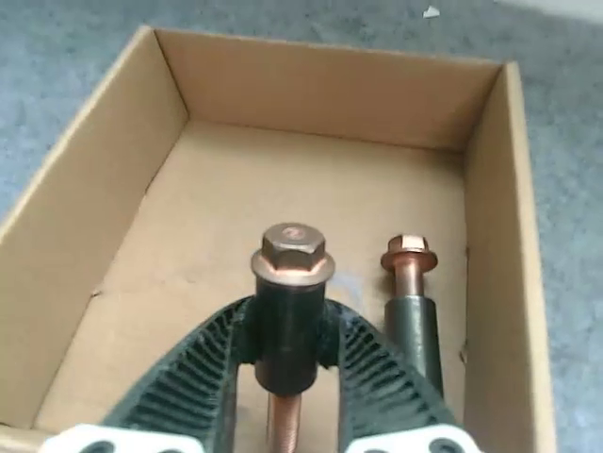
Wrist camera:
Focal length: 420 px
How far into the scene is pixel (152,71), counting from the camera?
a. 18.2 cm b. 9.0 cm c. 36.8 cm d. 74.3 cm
a. 18.2 cm
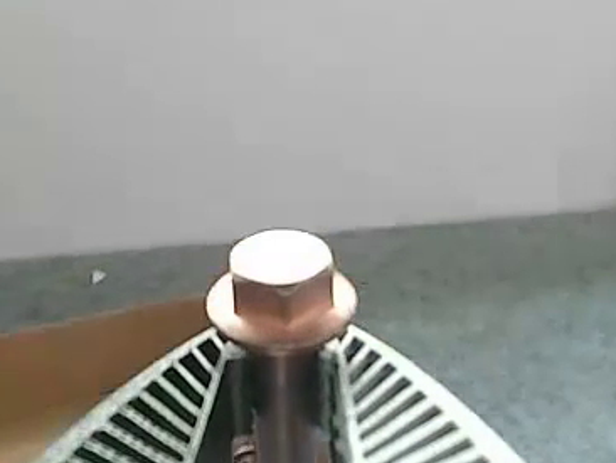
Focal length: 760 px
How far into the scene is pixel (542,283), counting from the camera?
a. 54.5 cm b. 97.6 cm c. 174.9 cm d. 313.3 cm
a. 54.5 cm
